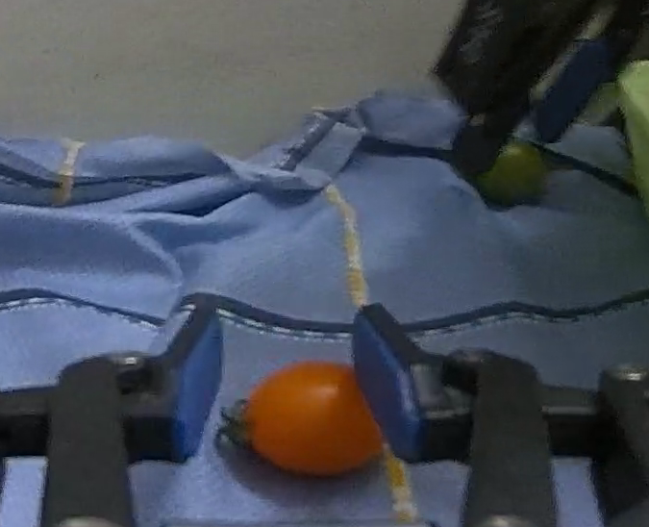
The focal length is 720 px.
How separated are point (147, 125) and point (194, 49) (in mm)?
41

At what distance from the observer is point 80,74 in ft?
0.933

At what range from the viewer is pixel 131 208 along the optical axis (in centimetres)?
23.9

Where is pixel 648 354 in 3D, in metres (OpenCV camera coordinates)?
(0.103, 0.032, 0.212)

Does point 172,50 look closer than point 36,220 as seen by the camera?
No

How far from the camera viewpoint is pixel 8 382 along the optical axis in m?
0.185

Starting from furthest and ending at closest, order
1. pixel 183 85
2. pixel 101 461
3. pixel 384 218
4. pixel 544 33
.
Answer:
pixel 183 85 > pixel 384 218 > pixel 544 33 > pixel 101 461

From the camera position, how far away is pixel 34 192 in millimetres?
247

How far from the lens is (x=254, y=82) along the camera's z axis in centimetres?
30.0

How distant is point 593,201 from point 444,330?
0.106 m

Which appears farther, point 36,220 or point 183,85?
point 183,85

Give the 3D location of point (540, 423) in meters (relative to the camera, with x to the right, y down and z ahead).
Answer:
(0.028, 0.021, 0.088)

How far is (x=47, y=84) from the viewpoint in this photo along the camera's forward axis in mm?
284

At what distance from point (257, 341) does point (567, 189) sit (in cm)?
15.7

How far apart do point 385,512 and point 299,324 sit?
0.070m

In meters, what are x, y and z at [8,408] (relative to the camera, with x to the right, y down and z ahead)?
(-0.043, 0.021, 0.091)

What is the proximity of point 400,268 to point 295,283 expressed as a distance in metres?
0.039

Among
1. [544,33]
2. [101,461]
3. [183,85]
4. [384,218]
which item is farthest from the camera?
[183,85]

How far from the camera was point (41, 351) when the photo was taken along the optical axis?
194 millimetres

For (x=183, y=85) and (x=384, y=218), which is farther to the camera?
(x=183, y=85)

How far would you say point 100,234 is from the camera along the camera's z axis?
22.4 centimetres

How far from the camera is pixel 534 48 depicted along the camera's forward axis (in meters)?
0.188

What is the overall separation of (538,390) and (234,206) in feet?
0.566
